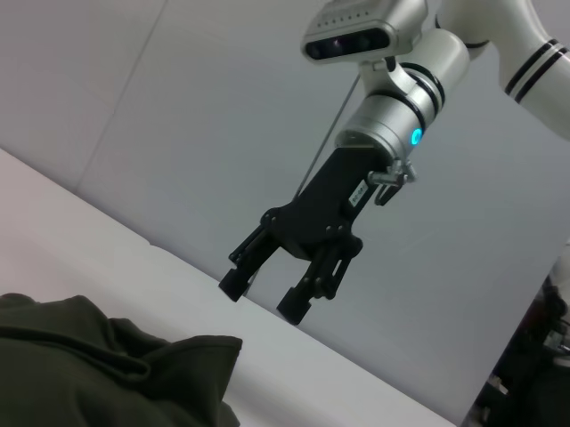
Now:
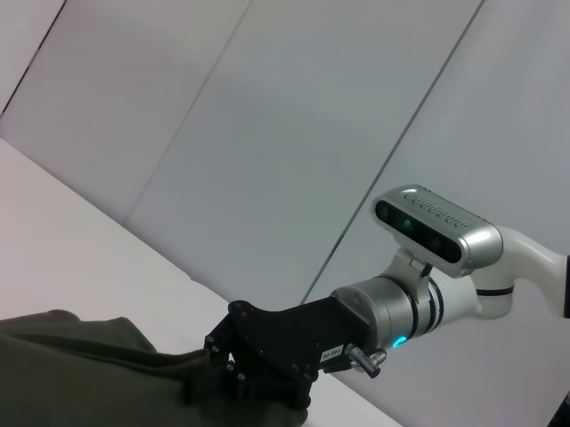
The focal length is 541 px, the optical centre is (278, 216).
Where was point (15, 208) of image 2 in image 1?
out of view
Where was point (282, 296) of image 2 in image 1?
hidden
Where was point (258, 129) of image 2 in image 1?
[208, 86]
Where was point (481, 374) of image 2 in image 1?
[436, 315]
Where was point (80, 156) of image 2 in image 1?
[22, 121]
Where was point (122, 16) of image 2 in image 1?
out of view
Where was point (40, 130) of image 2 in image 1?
out of view
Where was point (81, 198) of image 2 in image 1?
[28, 166]
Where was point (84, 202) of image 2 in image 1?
[31, 170]
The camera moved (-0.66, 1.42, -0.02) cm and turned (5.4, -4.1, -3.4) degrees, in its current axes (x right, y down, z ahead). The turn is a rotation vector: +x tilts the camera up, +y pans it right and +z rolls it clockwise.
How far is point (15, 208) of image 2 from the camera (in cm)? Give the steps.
Same point in image 1: out of view, so can't triangulate
Depth by eye ≈ 79.3 cm
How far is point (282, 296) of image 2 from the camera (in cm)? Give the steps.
Same point in image 1: hidden, so can't triangulate
Depth by eye ≈ 93.8 cm
